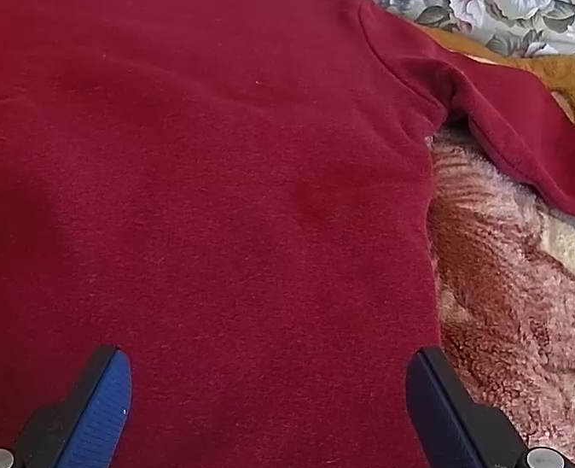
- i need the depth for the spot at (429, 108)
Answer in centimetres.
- 27.1 centimetres
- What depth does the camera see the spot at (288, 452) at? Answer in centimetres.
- 13.8 centimetres
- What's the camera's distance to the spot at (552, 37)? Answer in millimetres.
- 433 millimetres
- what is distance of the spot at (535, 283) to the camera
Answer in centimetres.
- 21.9 centimetres
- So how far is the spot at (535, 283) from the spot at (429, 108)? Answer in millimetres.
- 109 millimetres
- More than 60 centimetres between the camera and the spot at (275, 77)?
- no
